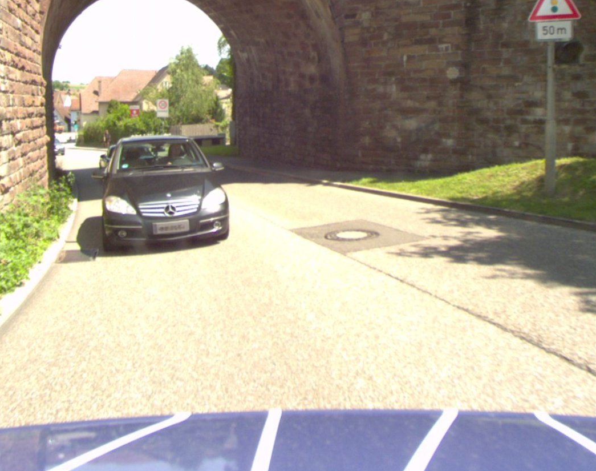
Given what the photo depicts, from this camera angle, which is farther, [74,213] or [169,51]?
[169,51]

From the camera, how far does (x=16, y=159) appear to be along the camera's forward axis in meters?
8.16

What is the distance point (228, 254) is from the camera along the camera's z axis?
7356 mm

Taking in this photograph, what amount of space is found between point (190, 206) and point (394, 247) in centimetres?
292

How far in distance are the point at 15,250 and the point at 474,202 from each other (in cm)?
792

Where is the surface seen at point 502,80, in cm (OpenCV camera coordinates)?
(501, -382, 1253)

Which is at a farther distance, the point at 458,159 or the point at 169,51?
the point at 169,51

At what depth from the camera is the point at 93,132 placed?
5465 centimetres

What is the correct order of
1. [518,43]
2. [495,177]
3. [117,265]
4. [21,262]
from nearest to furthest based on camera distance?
[21,262]
[117,265]
[495,177]
[518,43]

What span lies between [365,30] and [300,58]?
3369mm

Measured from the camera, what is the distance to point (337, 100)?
49.6 feet

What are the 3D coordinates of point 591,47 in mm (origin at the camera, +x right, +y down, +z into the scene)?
(6597, -4231, 11470)

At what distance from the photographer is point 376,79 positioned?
1412 centimetres

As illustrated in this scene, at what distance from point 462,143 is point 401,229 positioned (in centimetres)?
585

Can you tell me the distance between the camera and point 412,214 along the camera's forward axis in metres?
9.85

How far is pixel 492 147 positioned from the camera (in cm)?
1307

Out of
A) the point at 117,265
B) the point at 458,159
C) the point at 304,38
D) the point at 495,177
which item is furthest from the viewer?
the point at 304,38

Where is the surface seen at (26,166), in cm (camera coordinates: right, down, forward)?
(-476, -120, 881)

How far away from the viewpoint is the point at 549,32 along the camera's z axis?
8.17 metres

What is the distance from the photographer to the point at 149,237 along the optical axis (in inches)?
269

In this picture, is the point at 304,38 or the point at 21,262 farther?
the point at 304,38

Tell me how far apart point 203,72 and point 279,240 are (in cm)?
4047

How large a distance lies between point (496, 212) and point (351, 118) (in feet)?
21.5
